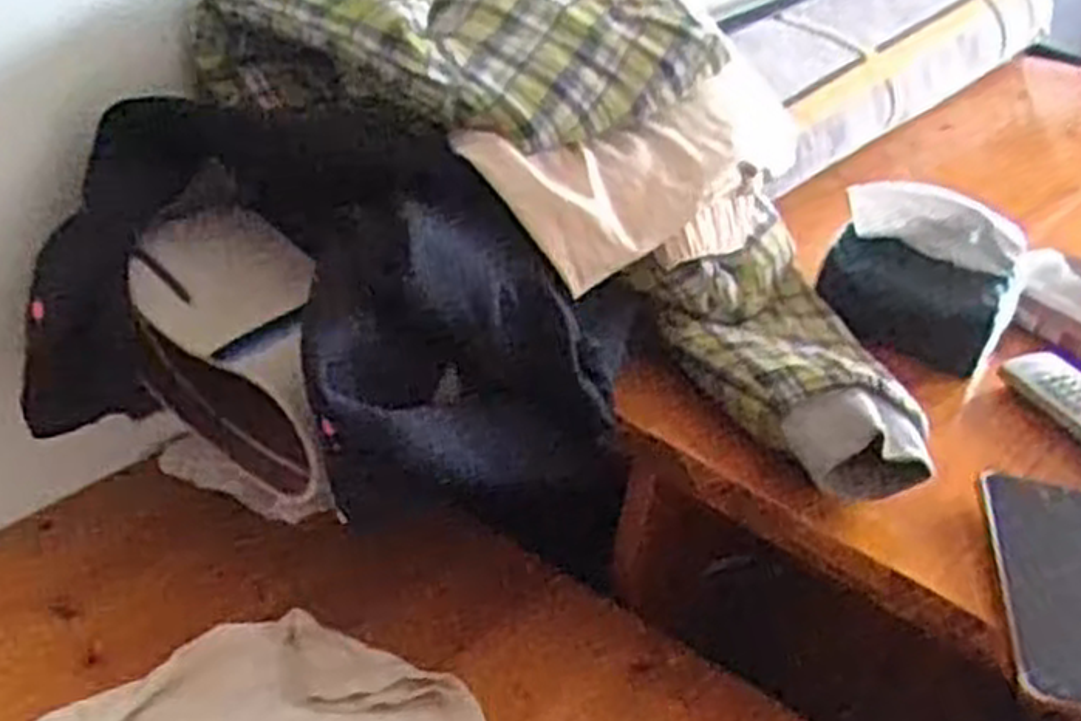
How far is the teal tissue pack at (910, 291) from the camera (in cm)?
77.1
